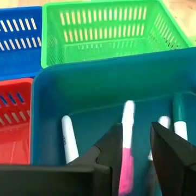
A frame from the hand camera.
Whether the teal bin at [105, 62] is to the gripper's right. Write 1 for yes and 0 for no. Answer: 0
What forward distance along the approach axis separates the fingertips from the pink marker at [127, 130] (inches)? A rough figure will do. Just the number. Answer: 2
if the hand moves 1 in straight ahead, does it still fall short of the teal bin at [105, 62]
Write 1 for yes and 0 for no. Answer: 1
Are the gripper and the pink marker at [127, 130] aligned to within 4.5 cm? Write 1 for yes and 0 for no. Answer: 1
